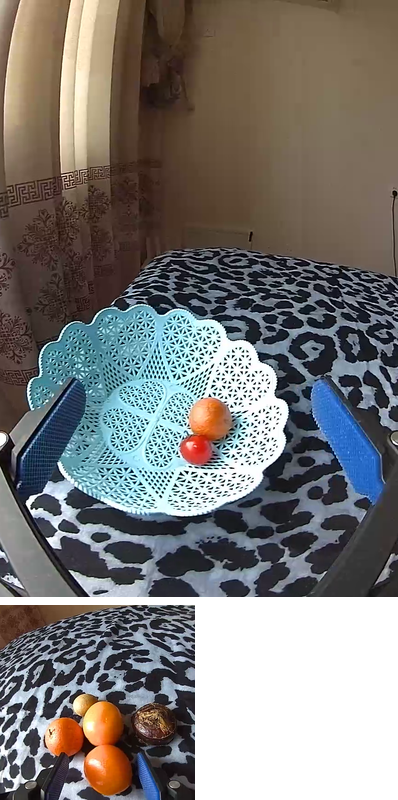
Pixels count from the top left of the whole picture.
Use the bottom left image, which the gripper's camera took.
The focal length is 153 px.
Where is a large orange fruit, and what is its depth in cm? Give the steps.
Pixel: (103, 722)
Endpoints: (82, 724), (122, 722)
Size in the image = √((122 − 82)² + (724 − 722)²) = 40 px
Actual size ≈ 3.6 cm
Depth = focal length × actual size / size in the image = 153 × 3.6 / 40 = 13.8 cm
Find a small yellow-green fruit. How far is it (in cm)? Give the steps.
Pixel: (84, 704)
Endpoints: (74, 712), (91, 694)
Size in the image = √((91 − 74)² + (712 − 694)²) = 25 px
Actual size ≈ 2.7 cm
Depth = focal length × actual size / size in the image = 153 × 2.7 / 25 = 16.5 cm
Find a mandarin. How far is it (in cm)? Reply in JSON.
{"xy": [64, 736], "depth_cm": 13.3}
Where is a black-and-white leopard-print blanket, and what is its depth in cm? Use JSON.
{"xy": [153, 656], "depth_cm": 20.2}
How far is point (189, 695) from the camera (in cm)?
15.3
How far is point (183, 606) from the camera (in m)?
0.304
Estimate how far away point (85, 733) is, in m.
0.137
